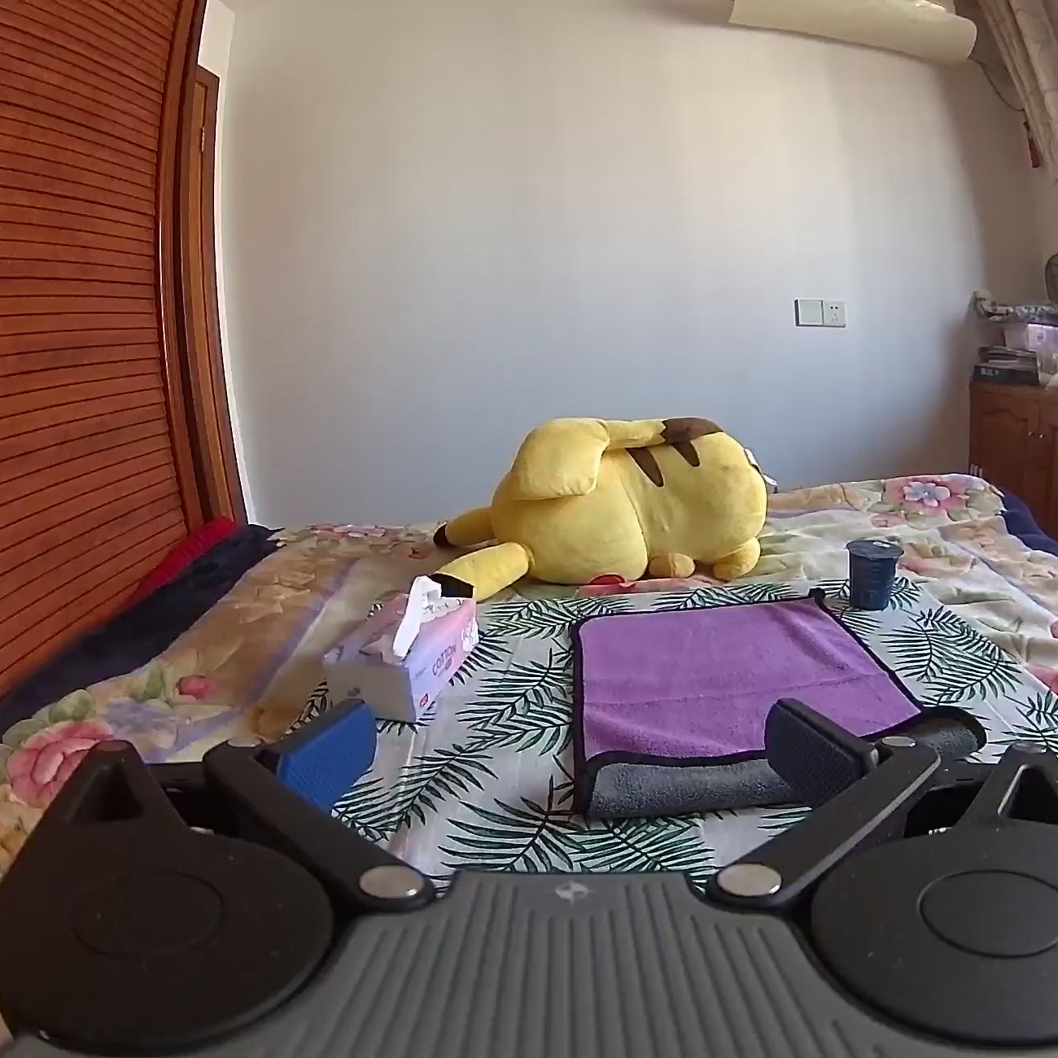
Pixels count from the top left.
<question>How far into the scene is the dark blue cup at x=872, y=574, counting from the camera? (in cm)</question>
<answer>58.7 cm</answer>
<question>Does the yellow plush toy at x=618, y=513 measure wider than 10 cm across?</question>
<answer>Yes</answer>
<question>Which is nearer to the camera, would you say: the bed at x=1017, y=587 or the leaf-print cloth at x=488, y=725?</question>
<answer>The leaf-print cloth</answer>
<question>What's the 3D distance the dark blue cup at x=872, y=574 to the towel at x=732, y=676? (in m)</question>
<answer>0.223 m</answer>
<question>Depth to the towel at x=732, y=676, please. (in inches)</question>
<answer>19.3 in</answer>
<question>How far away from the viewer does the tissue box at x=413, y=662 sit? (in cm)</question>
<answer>45.3 cm</answer>
